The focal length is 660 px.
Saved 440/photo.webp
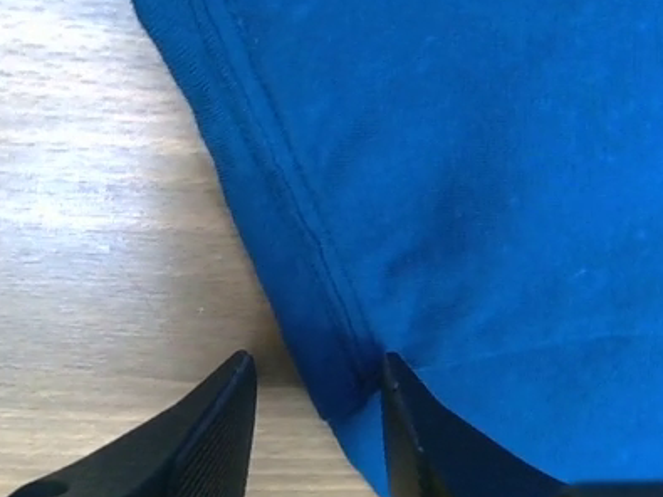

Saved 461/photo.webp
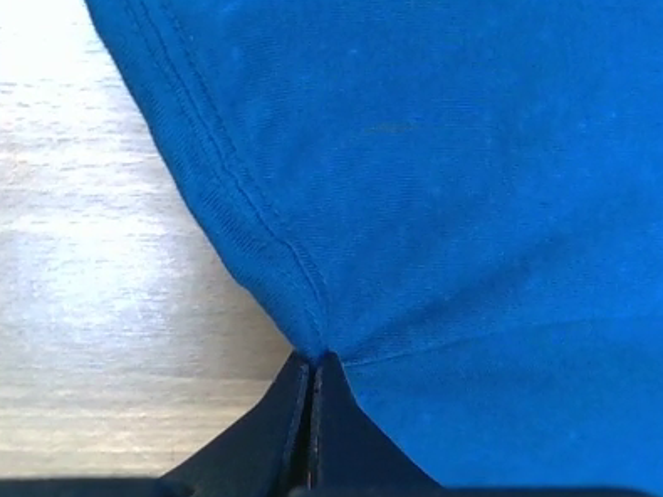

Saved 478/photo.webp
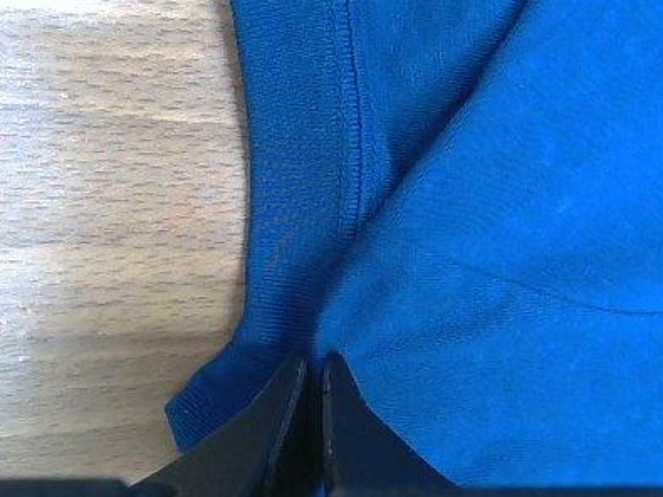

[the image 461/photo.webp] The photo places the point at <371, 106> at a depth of 15.3 cm.
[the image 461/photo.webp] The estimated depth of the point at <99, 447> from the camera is 17.1 cm.
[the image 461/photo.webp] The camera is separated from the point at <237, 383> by 16.8 cm.
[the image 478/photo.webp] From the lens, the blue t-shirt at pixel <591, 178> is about 15.5 cm away.
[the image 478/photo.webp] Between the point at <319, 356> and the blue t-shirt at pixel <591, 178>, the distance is 7.7 cm.
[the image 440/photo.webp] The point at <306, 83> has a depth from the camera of 12.9 cm.
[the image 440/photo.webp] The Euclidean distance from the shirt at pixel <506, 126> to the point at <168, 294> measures 8.0 cm.
